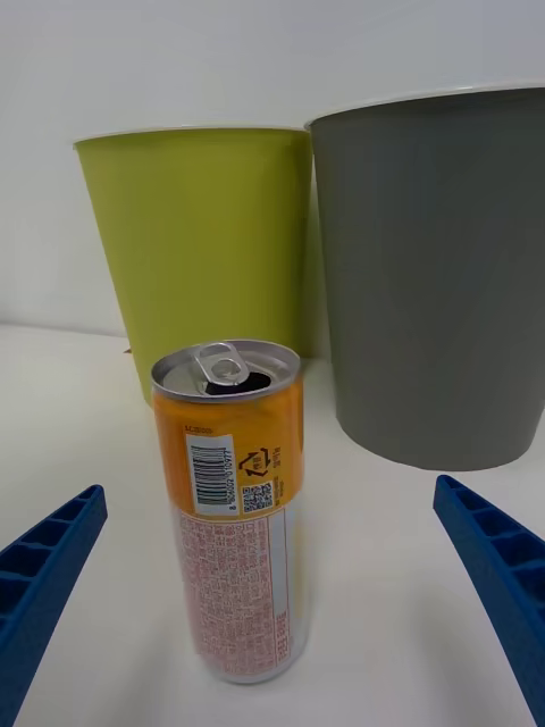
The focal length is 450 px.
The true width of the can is 0.045 metres.
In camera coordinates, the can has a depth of 0.133 metres.
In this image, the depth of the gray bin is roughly 0.247 metres.
